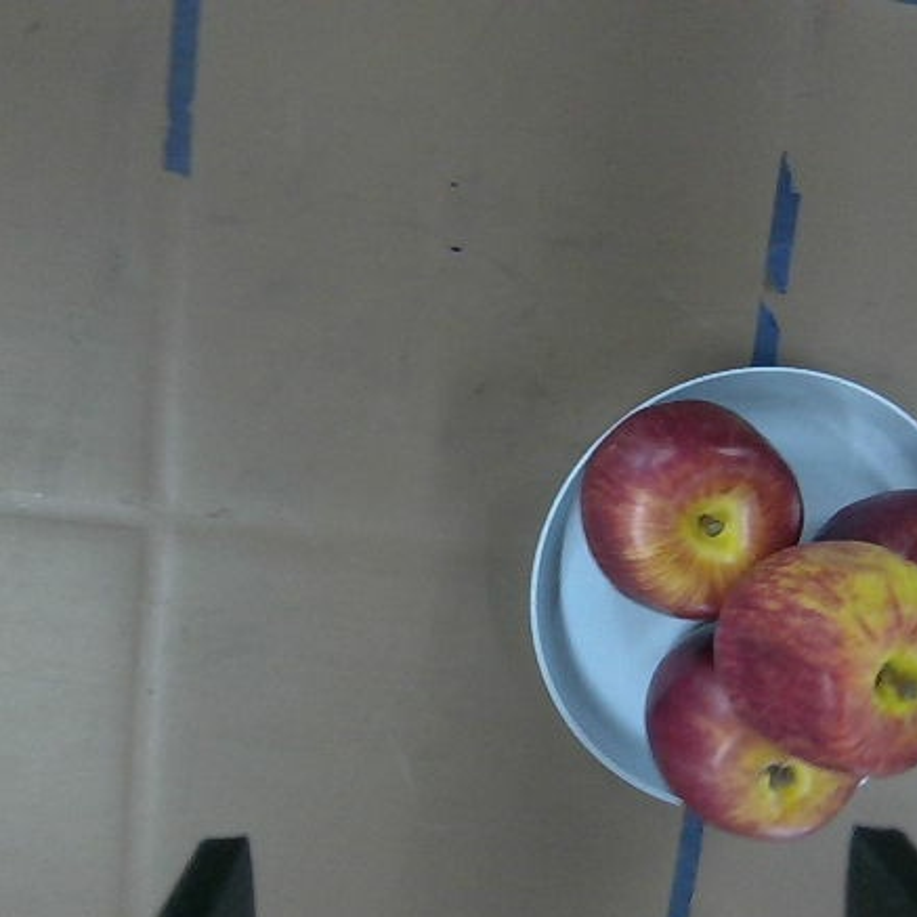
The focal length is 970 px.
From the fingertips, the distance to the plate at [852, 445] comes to 28.0 centimeters.
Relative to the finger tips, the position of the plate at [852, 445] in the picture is higher.
